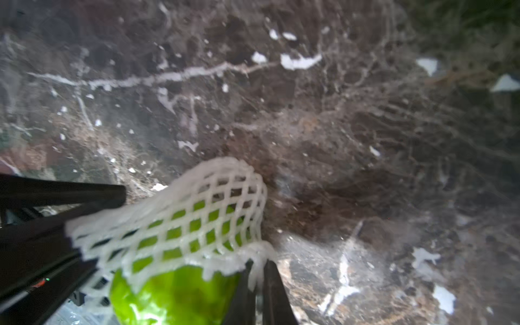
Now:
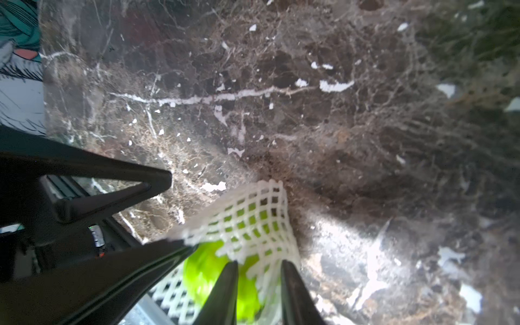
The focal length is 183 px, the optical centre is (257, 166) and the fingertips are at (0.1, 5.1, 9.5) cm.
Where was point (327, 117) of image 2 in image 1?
[291, 101]
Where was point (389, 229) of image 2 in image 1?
[362, 230]
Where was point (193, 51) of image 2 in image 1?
[125, 17]
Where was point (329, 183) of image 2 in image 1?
[296, 180]
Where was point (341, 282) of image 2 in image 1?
[312, 288]
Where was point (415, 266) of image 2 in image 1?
[388, 269]
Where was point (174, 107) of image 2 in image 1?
[110, 91]
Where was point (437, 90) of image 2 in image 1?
[417, 66]
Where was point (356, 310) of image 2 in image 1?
[327, 316]
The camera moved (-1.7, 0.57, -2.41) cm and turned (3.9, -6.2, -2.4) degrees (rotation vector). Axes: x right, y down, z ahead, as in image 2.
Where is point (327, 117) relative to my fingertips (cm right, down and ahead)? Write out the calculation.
Same point in image 1: (291, 101)
Lens distortion: small
Corrected for the turn = (291, 101) rotated by (-3.9, 6.2, 2.4) degrees = (313, 115)
Parallax in x = 313 - 327 = -14 px
Pixels from centre = 313 - 257 = 56 px
Depth = (focal length * move right - pixels from centre * move ahead) / parallax = (183 * (-1.7) - 56 * (-2.41)) / (-14) = (-311.1 - (-134.96)) / (-14) = -176.14 / (-14) = 12.6 cm
Right of the camera: about 4.9 cm
Down from the camera: about -3.2 cm
From the fingertips = (right, down, depth) - fingertips = (4.9, -3.2, 12.6) - (0.1, 5.1, 9.5) = (4.8, -8.3, 3.1) cm
Between the fingers? no
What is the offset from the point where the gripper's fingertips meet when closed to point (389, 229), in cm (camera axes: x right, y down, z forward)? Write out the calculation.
Same point in image 1: (362, 230)
Lens distortion: small
Corrected for the turn = (362, 230) rotated by (-3.9, 6.2, 2.4) degrees = (390, 255)
Parallax in y = 255 - 229 = 26 px
Pixels from centre = 255 - 166 = 89 px
Depth = (focal length * move down - pixels from centre * move ahead) / parallax = (183 * 0.57 - 89 * (-2.41)) / 26 = (104.31 - (-214.49)) / 26 = 318.8 / 26 = 12.3 cm
Right of the camera: about 8.9 cm
Down from the camera: about 3.9 cm
From the fingertips = (right, down, depth) - fingertips = (8.9, 3.9, 12.3) - (0.1, 5.1, 9.5) = (8.8, -1.2, 2.8) cm
Between the fingers? no
